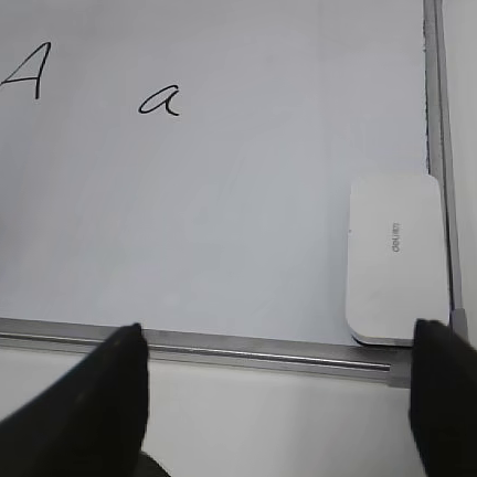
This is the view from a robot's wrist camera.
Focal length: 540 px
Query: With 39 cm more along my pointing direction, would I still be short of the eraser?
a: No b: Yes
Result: a: No
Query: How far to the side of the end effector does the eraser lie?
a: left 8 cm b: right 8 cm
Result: b: right 8 cm
